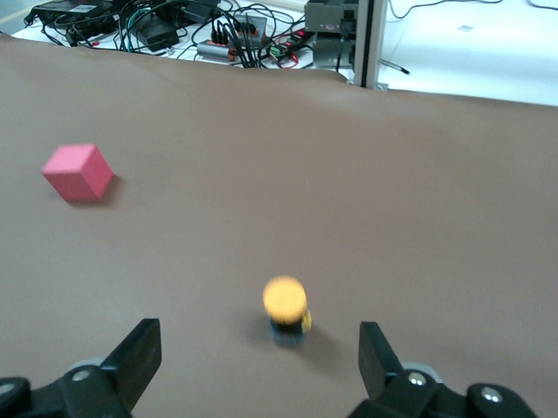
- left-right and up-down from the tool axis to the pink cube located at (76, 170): Left: 28 cm / up: 9 cm
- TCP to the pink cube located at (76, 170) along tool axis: 32 cm
